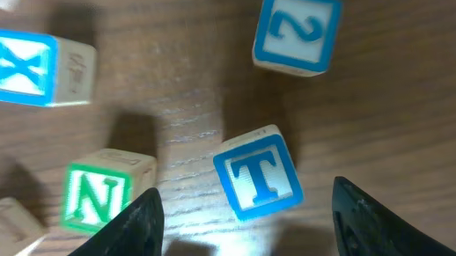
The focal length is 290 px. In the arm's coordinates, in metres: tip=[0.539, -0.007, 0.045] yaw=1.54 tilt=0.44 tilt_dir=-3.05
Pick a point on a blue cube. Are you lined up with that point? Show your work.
Blue cube: pixel (300, 12)
Going straight down, the gripper lands at: (241, 189)
Offset right in the image: about 0.024 m
Offset up in the image: about 0.072 m
Image right, in the arm's axes = (cos(yaw), sin(yaw)) = (cos(1.54), sin(1.54)) = (0.031, 1.000)
Image up, in the arm's axes = (-sin(yaw), cos(yaw)) = (-1.000, 0.031)
Move = offset right * image right + offset up * image up = 0.024 * (0.031, 1.000) + 0.072 * (-1.000, 0.031) = (-0.071, 0.026) m
Target = tip + move = (0.539, -0.007) + (-0.071, 0.026) = (0.468, 0.019) m
Distance to move = sqrt((-0.071)^2 + 0.026^2) = 0.076 m
Lined up (within 0.02 m)? 0.076 >= 0.02, so no
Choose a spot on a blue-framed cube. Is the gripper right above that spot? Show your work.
Blue-framed cube: pixel (21, 69)
Going straight down, the gripper lands at: (241, 189)
Offset right in the image: about -0.094 m
Offset up in the image: about 0.049 m
Image right, in the arm's axes = (cos(yaw), sin(yaw)) = (cos(1.54), sin(1.54)) = (0.031, 1.000)
Image up, in the arm's axes = (-sin(yaw), cos(yaw)) = (-1.000, 0.031)
Move = offset right * image right + offset up * image up = -0.094 * (0.031, 1.000) + 0.049 * (-1.000, 0.031) = (-0.052, -0.092) m
Target = tip + move = (0.539, -0.007) + (-0.052, -0.092) = (0.487, -0.099) m
Distance to move = sqrt((-0.052)^2 + (-0.092)^2) = 0.106 m
Lined up (within 0.02 m)? 0.106 >= 0.02, so no
